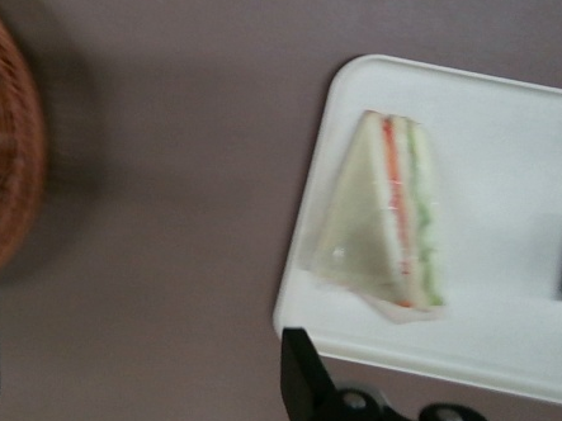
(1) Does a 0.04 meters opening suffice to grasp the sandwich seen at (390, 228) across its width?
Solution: no
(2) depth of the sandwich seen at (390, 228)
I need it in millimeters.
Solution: Depth: 408 millimeters.
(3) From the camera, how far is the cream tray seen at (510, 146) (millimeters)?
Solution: Close to 390 millimeters.
